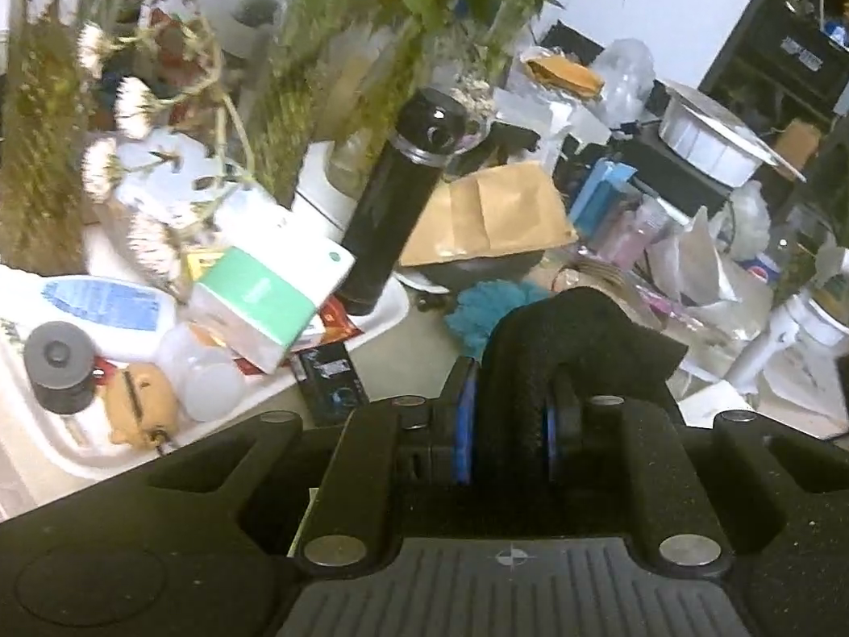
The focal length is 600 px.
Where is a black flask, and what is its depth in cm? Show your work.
Position in the image: (424, 139)
Endpoints: (366, 187), (420, 215)
Size in the image = √((420 − 366)² + (215 − 187)²) = 61 px
Physical size ≈ 5.5 cm
Distance from the camera = focal length × physical size ÷ size in the image = 600 × 5.5 ÷ 61 = 54.1 cm
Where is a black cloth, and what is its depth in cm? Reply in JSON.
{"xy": [576, 332], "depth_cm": 13.1}
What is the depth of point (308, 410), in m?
0.45
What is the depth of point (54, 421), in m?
0.31
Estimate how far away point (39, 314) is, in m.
0.33
